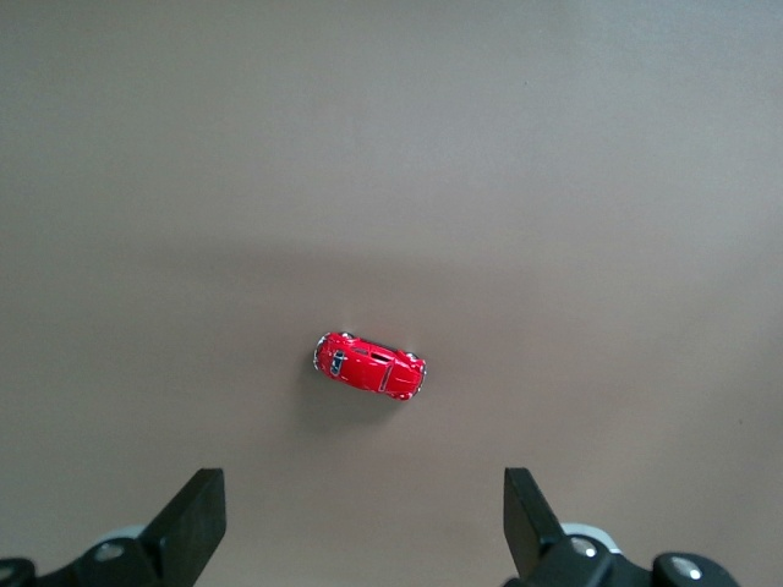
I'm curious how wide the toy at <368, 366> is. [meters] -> I'd estimate 0.046 m.
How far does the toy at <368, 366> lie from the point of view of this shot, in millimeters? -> Roughly 454 mm.
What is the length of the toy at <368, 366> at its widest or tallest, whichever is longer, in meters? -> That's around 0.109 m.
